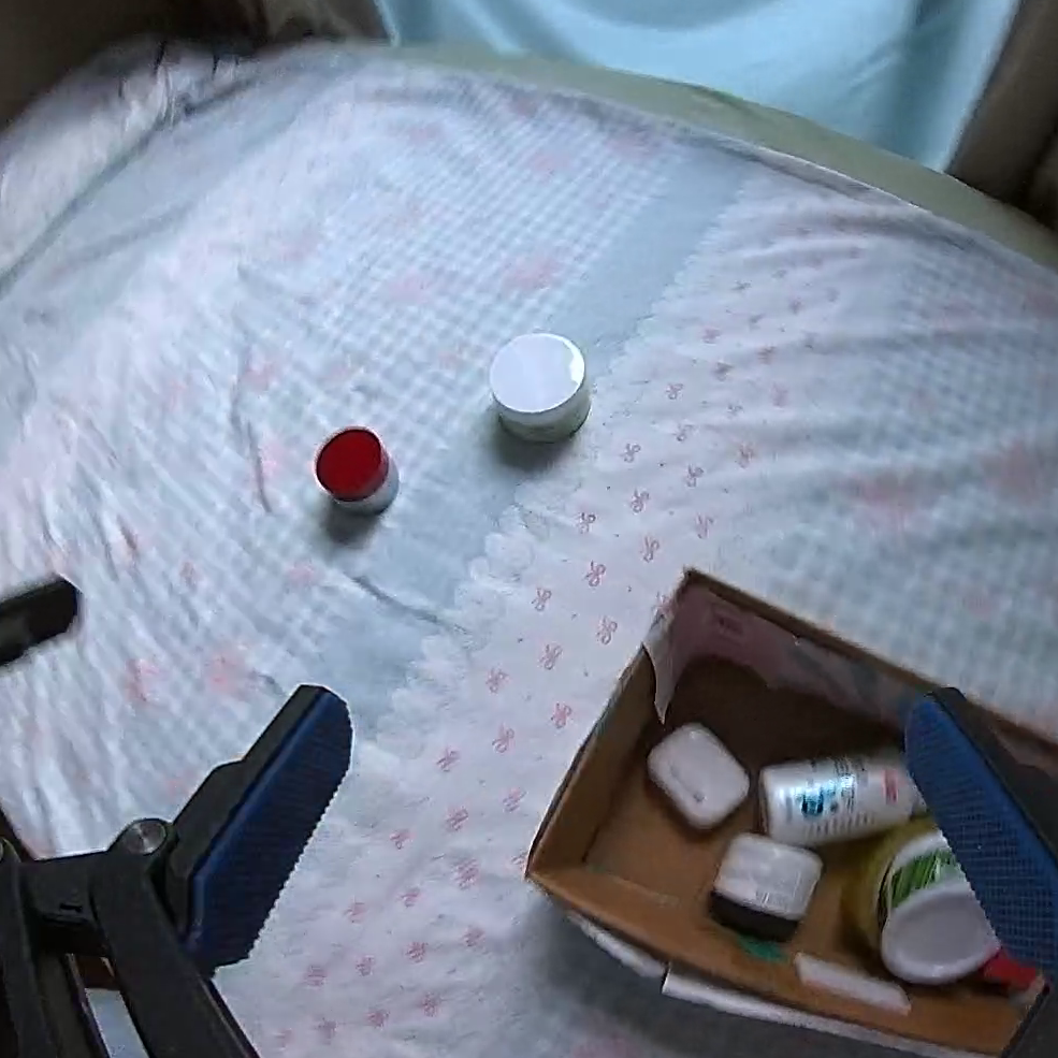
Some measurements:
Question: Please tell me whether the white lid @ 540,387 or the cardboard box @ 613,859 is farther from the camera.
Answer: the white lid

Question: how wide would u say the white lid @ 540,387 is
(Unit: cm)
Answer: 6.7cm

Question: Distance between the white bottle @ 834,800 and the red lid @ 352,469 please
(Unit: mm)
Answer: 370mm

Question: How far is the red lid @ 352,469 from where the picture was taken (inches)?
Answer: 16.9in

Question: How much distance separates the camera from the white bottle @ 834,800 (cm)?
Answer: 31.4cm

